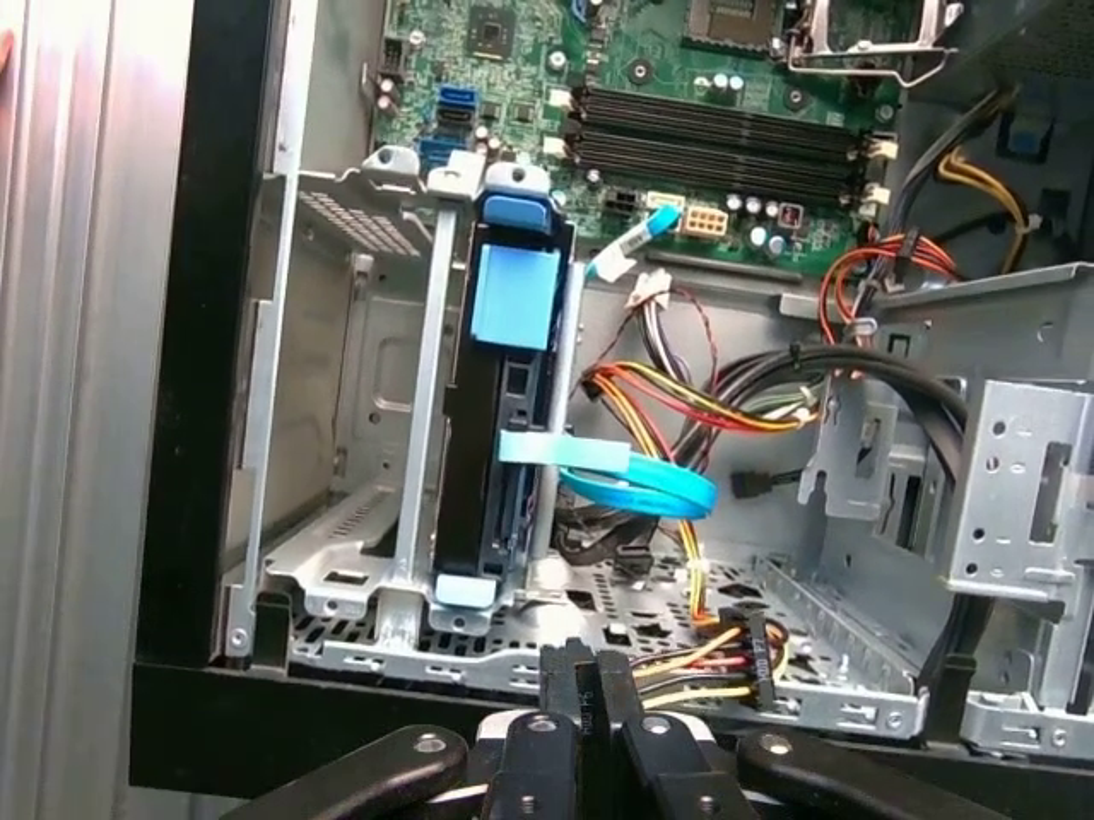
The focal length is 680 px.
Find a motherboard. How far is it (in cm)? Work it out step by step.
Position in the image: (652, 103)
Edge pixels: (373, 81), (883, 148)
Span in pixels = √((883 − 373)² + (148 − 81)²) = 514 px
Real span ≈ 23.4 cm
Distance from the camera = focal length × real span ÷ span in pixels = 680 × 23.4 ÷ 514 = 31.0 cm
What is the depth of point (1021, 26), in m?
0.258
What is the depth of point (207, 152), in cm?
16.2
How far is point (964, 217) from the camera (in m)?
0.332
